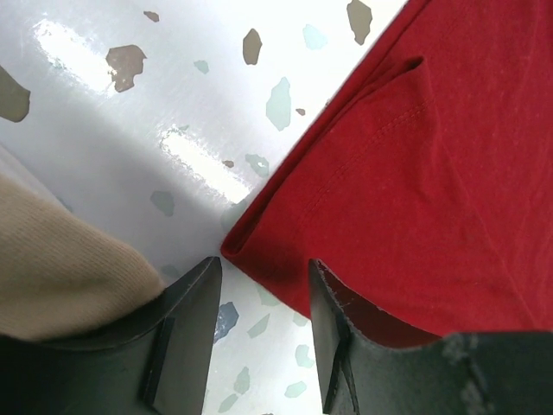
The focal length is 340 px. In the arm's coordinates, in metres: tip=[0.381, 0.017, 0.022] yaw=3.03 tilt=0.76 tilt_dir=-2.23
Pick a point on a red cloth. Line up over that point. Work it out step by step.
Red cloth: pixel (416, 186)
Spot straight below the gripper: (254, 258)
Error right in the picture ≈ 0.105 m
Error up in the picture ≈ 0.027 m
Picture right, in the arm's axes = (cos(yaw), sin(yaw)) = (cos(3.03), sin(3.03)) = (-0.994, 0.111)
Picture up, in the arm's axes = (-sin(yaw), cos(yaw)) = (-0.111, -0.994)
Move = error right × picture right + error up × picture up = 0.105 × (-0.994, 0.111) + 0.027 × (-0.111, -0.994) = (-0.107, -0.015) m
Target = tip + move = (0.381, 0.017) + (-0.107, -0.015) = (0.274, 0.002) m
Distance to move = √((-0.107)² + (-0.015)²) = 0.108 m
Lined up before the move (within 0.02 m)? 0.108 ≥ 0.02, so no
